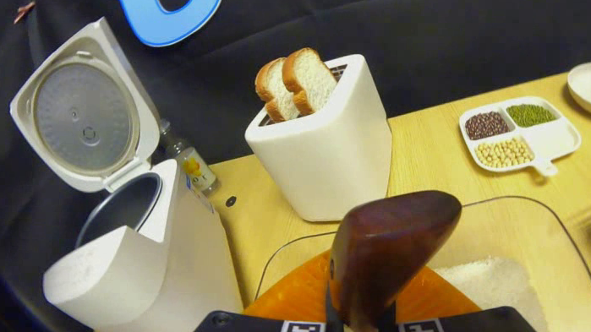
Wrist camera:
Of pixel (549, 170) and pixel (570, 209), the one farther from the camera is pixel (549, 170).
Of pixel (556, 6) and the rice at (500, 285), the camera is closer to the rice at (500, 285).
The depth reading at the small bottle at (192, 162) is 20.4 in.
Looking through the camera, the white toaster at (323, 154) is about 10.4 in away.
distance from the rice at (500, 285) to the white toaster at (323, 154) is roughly 8.6 in
